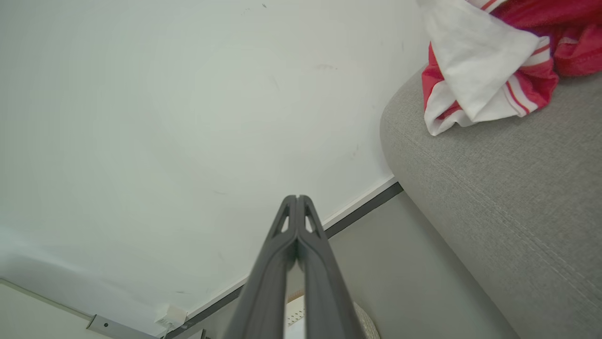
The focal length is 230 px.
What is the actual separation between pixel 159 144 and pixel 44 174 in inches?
13.59

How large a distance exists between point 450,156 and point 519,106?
7.7cm

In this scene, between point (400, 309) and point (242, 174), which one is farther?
point (242, 174)

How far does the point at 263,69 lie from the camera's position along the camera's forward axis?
496 mm

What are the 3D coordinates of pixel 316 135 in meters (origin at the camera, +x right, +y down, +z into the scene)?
(0.045, -0.136, 0.586)

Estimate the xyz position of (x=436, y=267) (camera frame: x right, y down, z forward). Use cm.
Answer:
(30.9, 17.7, 50.3)

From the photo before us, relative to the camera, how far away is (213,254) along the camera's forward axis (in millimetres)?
785

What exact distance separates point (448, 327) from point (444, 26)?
0.491 meters

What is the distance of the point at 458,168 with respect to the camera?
0.791 feet

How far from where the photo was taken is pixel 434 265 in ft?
1.667

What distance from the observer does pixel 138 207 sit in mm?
663

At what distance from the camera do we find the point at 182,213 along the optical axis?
684 millimetres

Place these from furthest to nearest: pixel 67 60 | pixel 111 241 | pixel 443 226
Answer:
pixel 111 241 → pixel 67 60 → pixel 443 226

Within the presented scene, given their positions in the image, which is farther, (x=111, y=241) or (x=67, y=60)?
(x=111, y=241)

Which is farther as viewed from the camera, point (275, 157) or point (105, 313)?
point (105, 313)

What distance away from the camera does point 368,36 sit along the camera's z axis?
476mm

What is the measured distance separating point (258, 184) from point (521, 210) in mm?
561

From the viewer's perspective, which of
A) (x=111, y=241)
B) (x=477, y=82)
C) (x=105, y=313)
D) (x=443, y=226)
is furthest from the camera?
(x=105, y=313)

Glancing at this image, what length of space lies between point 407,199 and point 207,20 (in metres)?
0.662

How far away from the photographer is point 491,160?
20.9 cm

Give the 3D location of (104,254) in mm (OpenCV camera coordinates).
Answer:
(-659, 226, 756)

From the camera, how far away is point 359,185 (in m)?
0.681

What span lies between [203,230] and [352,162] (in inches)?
19.81
